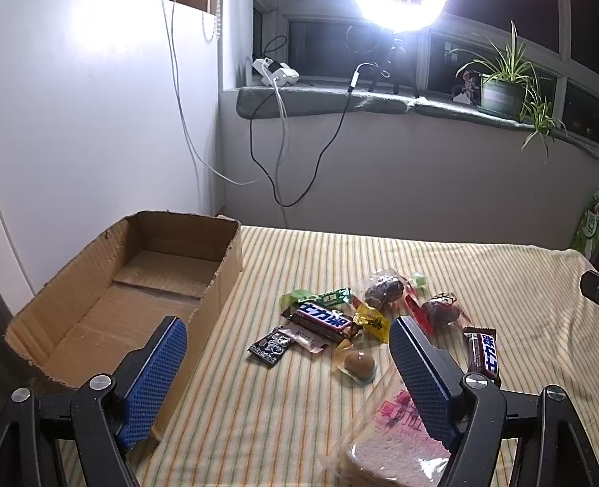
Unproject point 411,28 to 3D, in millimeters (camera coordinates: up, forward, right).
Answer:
(578, 637, 312)

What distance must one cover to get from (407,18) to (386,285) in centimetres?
73.2

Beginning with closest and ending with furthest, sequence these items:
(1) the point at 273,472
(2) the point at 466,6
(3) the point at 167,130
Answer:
(1) the point at 273,472 < (3) the point at 167,130 < (2) the point at 466,6

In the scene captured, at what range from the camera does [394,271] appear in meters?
0.341

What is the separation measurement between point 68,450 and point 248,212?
729mm

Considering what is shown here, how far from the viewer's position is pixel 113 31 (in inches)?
10.70

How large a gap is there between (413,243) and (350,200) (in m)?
0.352

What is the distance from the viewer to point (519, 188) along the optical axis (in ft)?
2.286

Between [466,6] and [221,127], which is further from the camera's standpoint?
[466,6]

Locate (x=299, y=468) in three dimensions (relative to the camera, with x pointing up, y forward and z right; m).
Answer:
(-0.162, 0.177, 0.002)

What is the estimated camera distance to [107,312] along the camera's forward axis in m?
0.288

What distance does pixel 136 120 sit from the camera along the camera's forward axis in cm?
38.2

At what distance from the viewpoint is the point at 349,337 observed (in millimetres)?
278

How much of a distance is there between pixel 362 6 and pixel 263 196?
601mm

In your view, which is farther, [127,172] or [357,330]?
[127,172]

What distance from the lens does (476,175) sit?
70.1cm

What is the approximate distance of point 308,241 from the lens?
44.5cm
